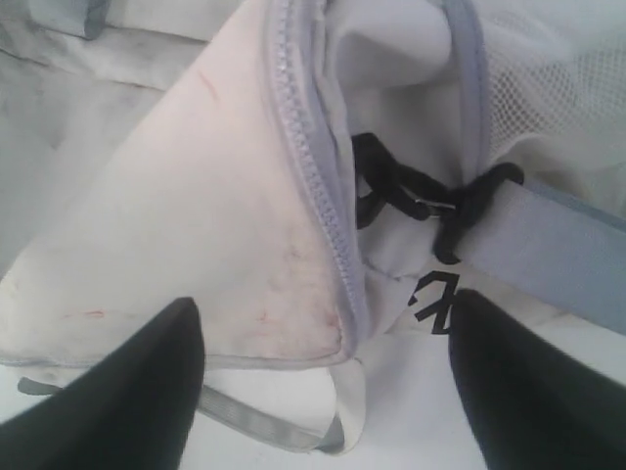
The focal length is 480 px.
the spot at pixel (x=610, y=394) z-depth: 7.2 centimeters
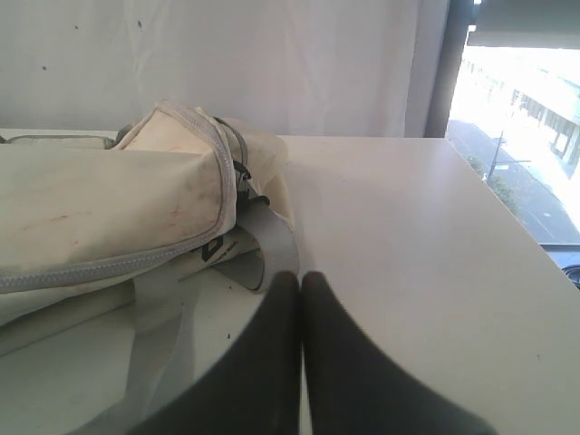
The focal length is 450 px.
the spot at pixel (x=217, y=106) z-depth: 71.7 centimeters
